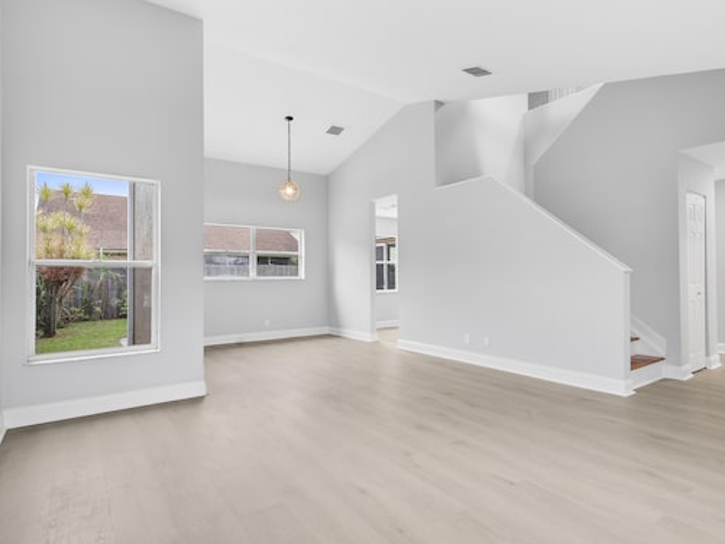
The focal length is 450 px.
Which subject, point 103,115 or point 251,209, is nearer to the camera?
point 103,115

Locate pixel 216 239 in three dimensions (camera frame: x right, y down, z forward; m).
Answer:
(-2.39, -0.54, 7.68)

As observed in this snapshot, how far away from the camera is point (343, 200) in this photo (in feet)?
27.0

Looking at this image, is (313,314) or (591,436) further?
(313,314)

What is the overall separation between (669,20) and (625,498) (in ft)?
9.96

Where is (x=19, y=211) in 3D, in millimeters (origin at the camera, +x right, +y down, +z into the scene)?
(-2592, -458, 3654)

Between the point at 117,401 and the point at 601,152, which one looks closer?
the point at 117,401

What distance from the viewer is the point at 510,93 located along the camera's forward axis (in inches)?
199

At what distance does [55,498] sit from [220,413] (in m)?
1.45

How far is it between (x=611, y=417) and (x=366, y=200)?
5.16 metres

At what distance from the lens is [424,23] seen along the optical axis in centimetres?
365

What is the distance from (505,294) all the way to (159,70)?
4.22m

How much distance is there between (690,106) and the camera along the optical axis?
467cm

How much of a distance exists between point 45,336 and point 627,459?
4314 millimetres

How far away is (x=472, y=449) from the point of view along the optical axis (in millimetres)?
2915

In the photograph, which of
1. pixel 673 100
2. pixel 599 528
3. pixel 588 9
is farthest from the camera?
pixel 673 100

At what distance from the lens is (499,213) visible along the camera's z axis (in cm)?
531

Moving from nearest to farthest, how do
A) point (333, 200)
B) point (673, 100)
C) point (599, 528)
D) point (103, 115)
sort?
point (599, 528)
point (103, 115)
point (673, 100)
point (333, 200)

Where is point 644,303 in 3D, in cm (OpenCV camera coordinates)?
(331, 36, 500)

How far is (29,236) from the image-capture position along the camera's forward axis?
372 cm

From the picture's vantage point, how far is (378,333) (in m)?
8.78

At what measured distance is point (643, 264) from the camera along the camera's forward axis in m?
5.04

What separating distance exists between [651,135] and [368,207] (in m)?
4.24
